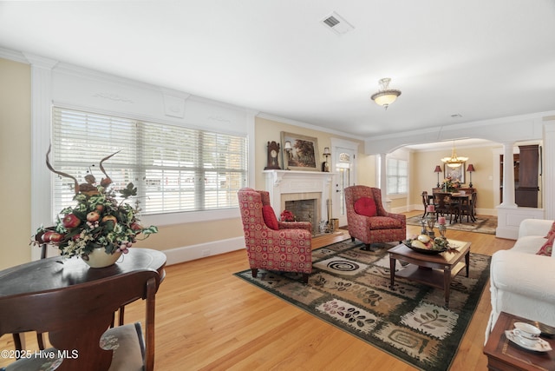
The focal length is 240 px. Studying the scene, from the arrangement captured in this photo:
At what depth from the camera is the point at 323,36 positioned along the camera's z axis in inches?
85.9

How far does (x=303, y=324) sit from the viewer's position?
206 cm

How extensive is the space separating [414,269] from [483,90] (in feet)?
9.15

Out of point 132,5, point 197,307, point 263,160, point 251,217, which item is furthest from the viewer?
point 263,160

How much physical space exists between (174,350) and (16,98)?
2920mm

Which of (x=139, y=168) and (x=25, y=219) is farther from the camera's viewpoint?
(x=139, y=168)

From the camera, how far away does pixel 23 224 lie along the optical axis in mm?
2506

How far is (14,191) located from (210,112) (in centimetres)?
248

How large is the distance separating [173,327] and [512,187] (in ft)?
21.7

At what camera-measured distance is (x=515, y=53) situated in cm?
247

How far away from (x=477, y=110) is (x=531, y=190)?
3.40m

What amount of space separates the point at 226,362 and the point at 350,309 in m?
1.21

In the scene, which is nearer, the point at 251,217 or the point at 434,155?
the point at 251,217

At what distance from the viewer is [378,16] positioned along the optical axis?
75.8 inches

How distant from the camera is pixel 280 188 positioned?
4703mm

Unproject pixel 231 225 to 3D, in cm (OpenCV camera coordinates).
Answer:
(-81, 69, 421)

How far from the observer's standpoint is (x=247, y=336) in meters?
1.91

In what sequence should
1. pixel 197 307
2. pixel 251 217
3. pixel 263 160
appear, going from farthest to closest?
pixel 263 160, pixel 251 217, pixel 197 307

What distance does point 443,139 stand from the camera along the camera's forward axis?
18.7 feet

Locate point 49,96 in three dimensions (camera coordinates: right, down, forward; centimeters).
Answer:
(-248, -97, 263)

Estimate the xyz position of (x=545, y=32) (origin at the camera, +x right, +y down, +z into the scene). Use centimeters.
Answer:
(234, -133, 212)

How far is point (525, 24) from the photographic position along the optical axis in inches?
79.3

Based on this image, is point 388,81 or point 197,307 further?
point 388,81
